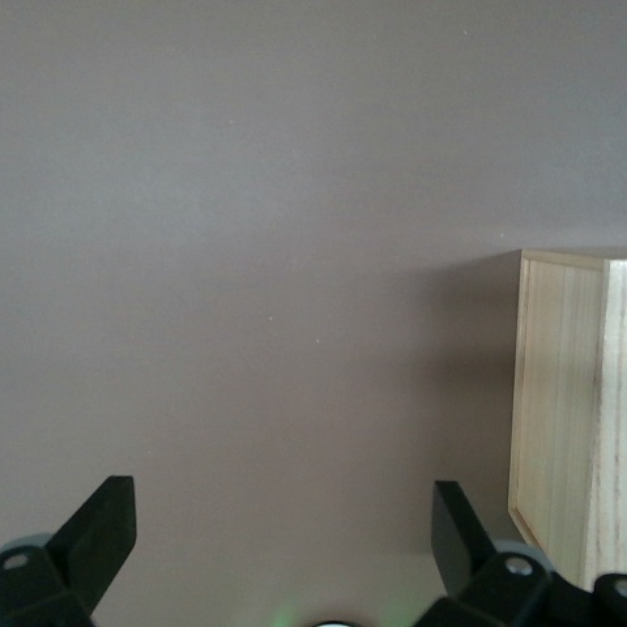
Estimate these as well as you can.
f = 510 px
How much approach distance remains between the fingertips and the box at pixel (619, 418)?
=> about 10.1 in
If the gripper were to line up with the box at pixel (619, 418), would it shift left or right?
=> right
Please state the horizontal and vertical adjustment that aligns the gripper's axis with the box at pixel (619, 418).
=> 10.4 in right, 1.7 in down
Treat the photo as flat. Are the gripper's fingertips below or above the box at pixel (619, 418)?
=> below
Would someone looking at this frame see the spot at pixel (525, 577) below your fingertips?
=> yes
